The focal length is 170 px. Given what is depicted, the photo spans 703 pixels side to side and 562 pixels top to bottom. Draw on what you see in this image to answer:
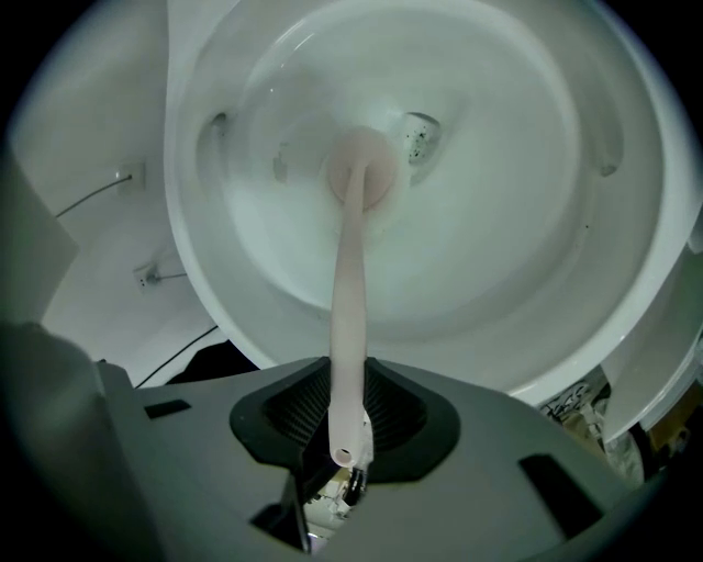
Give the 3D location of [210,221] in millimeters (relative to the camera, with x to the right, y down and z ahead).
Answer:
(-143, -58, 133)

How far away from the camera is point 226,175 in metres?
0.14

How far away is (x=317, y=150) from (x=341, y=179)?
45 millimetres

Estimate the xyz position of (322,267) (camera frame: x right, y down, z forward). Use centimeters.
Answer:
(-3.3, -1.3, 18.6)

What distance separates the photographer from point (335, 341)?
108 millimetres

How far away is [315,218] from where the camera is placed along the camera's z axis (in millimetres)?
186

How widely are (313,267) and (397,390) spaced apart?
0.15 m

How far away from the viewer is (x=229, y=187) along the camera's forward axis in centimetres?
14.3

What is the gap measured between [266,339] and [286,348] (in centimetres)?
2.1

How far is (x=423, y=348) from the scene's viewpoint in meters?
0.14

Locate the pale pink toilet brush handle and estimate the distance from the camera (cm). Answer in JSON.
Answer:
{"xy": [346, 329], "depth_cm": 11.0}

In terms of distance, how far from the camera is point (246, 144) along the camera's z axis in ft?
0.43

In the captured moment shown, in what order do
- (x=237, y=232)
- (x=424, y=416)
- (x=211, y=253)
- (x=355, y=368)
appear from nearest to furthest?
(x=424, y=416)
(x=355, y=368)
(x=211, y=253)
(x=237, y=232)

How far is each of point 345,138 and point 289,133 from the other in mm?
67

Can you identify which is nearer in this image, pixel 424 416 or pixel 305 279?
pixel 424 416

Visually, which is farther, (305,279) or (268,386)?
(305,279)

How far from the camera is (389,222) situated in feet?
0.61

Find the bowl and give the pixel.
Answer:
(494, 240)

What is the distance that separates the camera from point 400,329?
0.514 ft
